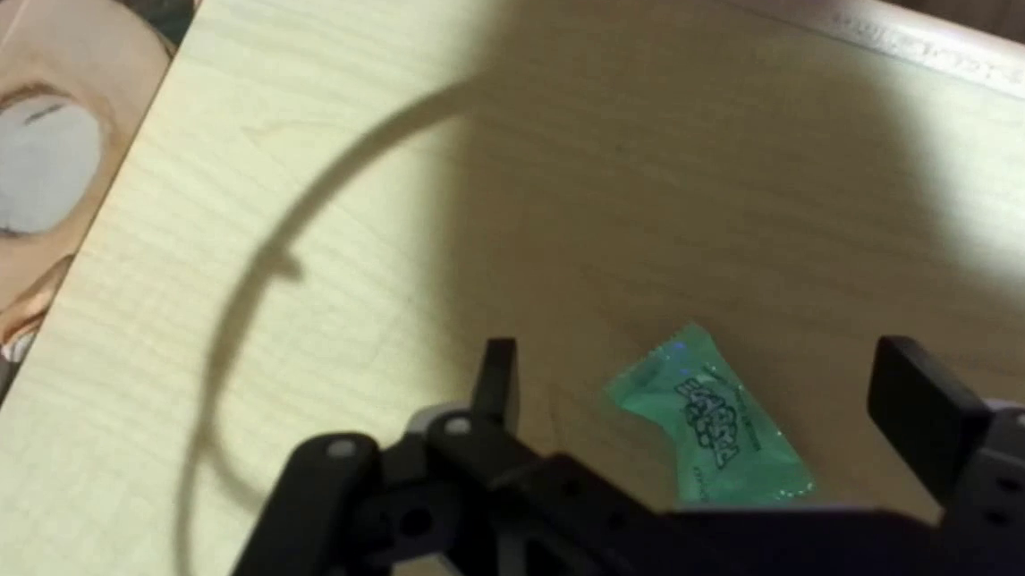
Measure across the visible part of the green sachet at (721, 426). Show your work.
True size ~ 2.9 cm
Endpoints: (674, 461), (757, 401)
Size in the image = sqrt((757 - 674)**2 + (461 - 401)**2) = 102 px
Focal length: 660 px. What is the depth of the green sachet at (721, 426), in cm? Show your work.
Distance = focal length * true size / size in the image = 660 * 2.9 / 102 = 18.8 cm
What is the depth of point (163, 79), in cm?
25.1
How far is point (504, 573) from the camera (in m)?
0.098
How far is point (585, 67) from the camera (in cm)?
22.5
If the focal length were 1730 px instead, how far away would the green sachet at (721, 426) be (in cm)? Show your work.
Distance = focal length * true size / size in the image = 1730 * 2.9 / 102 = 49.2 cm
